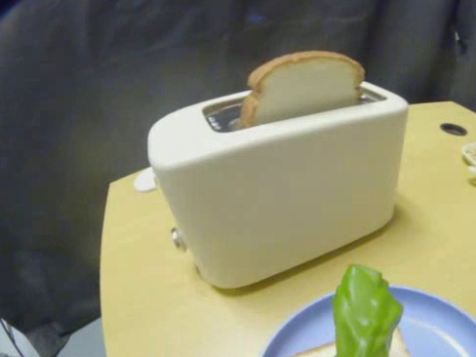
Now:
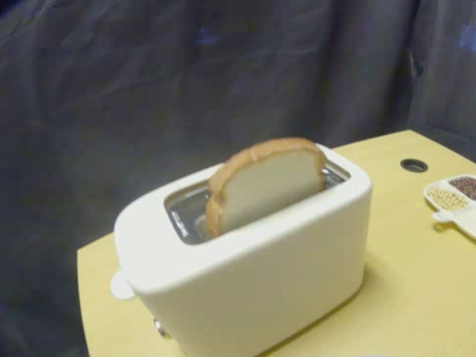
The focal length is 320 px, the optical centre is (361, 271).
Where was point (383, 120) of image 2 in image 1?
[425, 92]
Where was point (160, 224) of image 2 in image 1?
[196, 124]
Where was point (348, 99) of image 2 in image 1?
[392, 69]
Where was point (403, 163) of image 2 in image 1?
[442, 126]
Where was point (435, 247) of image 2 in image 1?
[470, 199]
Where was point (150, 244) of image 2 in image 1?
[183, 139]
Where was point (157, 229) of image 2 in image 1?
[191, 126]
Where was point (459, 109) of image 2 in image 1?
out of view
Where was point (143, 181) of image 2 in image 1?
hidden
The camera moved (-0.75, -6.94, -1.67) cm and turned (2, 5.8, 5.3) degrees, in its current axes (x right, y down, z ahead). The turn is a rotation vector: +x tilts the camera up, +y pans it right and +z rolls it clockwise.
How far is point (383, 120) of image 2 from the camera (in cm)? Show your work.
Match in image 1: (425, 92)
Lens distortion: too large to triangulate
Depth ~ 78.8 cm
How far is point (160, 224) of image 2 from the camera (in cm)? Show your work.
Match in image 1: (196, 124)
Lens distortion: too large to triangulate
Depth ~ 20.3 cm
